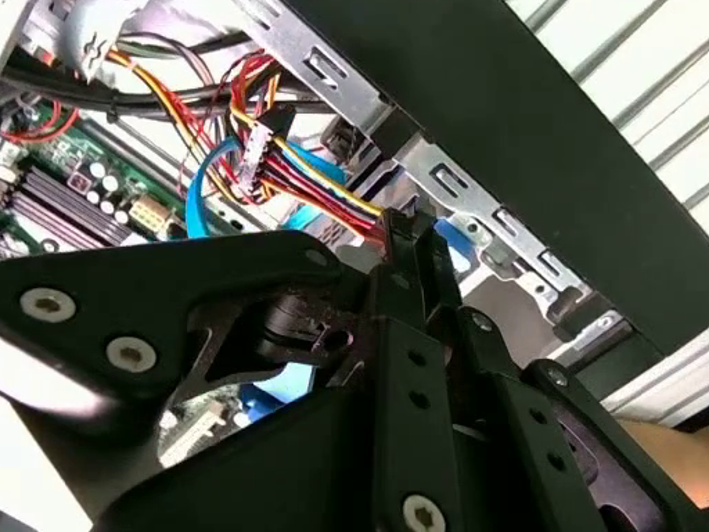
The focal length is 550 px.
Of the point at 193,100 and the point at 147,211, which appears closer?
the point at 193,100

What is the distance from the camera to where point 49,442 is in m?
0.067

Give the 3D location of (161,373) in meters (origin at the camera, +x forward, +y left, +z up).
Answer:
(0.070, 0.024, -0.014)

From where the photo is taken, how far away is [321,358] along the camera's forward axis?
11.4 cm

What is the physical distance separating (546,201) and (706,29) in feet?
0.729

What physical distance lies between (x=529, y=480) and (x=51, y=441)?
64 millimetres

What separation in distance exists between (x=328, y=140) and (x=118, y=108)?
102 mm

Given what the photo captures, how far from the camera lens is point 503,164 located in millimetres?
154

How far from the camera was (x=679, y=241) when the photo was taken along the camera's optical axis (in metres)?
0.165

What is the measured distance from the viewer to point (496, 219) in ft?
0.546

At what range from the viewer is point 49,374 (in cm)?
6.5

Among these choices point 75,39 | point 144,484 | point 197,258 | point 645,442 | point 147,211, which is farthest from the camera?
point 645,442

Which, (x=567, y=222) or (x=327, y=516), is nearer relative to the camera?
(x=327, y=516)

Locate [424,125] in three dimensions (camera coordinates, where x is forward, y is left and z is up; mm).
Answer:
(149, -19, 38)

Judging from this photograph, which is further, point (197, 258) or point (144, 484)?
point (197, 258)

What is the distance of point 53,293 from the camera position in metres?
0.073

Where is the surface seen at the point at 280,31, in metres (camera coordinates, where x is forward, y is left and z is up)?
(0.141, 0.019, 0.059)

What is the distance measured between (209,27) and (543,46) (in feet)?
0.695

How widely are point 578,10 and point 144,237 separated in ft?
0.913

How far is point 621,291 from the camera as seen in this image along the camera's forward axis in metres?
0.174

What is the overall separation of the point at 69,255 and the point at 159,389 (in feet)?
0.087

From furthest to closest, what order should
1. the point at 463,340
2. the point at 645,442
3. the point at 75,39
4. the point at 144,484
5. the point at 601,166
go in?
the point at 645,442 > the point at 75,39 > the point at 601,166 > the point at 463,340 > the point at 144,484

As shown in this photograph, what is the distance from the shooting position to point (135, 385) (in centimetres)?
6.7
